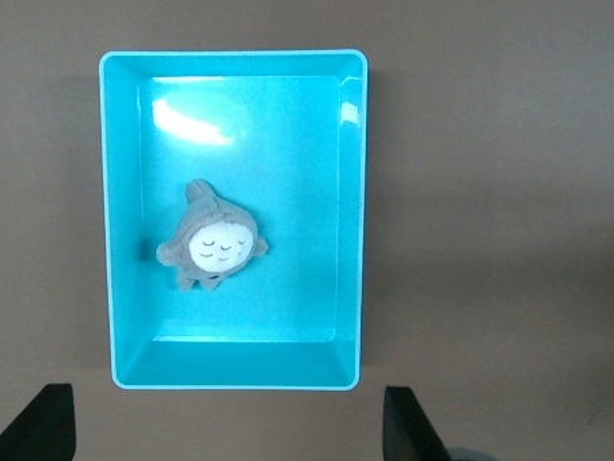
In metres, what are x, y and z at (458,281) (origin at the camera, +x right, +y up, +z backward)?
(0.172, -0.058, -0.618)

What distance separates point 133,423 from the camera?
61.9 centimetres

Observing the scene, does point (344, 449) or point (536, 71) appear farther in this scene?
point (344, 449)

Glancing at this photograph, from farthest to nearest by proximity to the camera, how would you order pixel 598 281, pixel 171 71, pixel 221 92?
1. pixel 598 281
2. pixel 221 92
3. pixel 171 71

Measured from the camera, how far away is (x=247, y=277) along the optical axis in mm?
600

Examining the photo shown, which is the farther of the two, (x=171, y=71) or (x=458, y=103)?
(x=458, y=103)

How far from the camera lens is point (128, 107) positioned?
0.53 m

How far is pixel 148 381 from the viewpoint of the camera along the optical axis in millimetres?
514

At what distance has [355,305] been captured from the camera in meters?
0.52

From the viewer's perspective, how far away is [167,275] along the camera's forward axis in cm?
59.2

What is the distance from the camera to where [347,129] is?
1.798ft

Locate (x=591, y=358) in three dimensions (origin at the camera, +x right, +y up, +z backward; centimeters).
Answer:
(33.1, -15.0, -64.5)

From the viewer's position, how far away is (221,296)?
0.60 m

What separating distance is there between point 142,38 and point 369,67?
0.810 ft

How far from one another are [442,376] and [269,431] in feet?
0.71

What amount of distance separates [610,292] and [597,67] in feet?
0.83

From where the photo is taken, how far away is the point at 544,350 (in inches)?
25.16

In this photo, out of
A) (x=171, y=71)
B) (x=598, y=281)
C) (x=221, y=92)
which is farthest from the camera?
(x=598, y=281)

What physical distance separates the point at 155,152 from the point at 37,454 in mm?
477

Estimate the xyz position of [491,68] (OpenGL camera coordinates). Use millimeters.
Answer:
(198, 175, -581)

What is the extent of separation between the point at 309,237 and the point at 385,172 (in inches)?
4.37

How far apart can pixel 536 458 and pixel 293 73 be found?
0.54m

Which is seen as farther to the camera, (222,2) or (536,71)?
(536,71)
